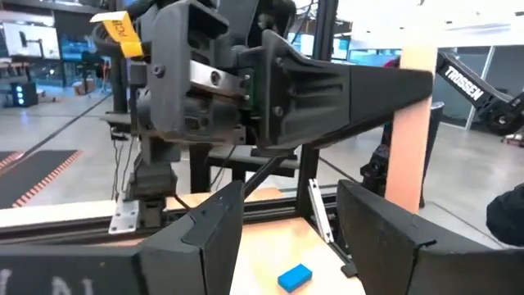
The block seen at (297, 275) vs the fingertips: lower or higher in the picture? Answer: lower
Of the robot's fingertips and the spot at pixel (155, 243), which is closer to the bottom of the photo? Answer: the spot at pixel (155, 243)
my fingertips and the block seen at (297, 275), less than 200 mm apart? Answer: no
